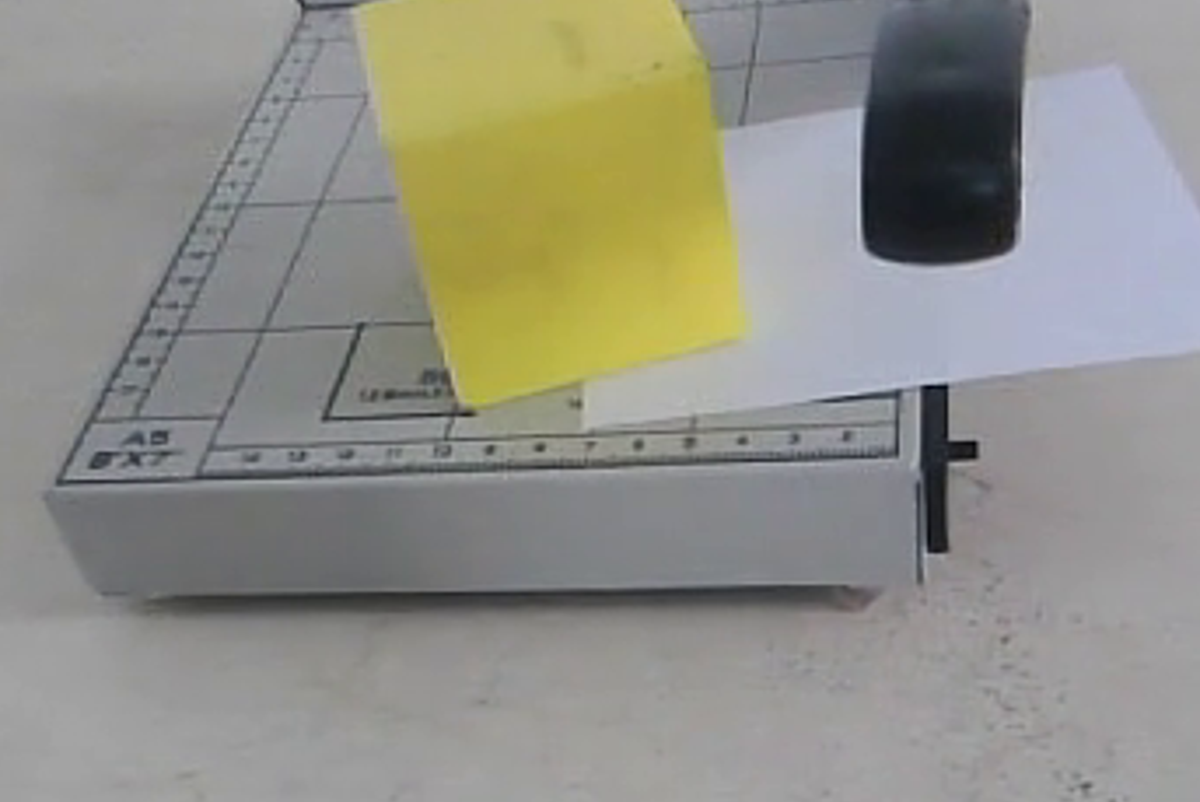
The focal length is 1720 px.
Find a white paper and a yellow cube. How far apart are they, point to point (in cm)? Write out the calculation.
White paper: at (1114, 274), depth ≈ 34.5 cm
Yellow cube: at (537, 89), depth ≈ 31.2 cm
Offset in the image plane ≈ 11.6 cm
Depth offset = 34.5 − 31.2 = 3.3 cm
Total distance = √(offset in the image plane² + depth offset²) = √(11.6² + 3.3²) = 12.1 cm
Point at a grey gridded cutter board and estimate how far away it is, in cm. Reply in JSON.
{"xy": [281, 443], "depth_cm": 35.0}
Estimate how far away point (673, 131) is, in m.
0.316
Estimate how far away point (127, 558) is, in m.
0.361
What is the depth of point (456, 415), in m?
0.348
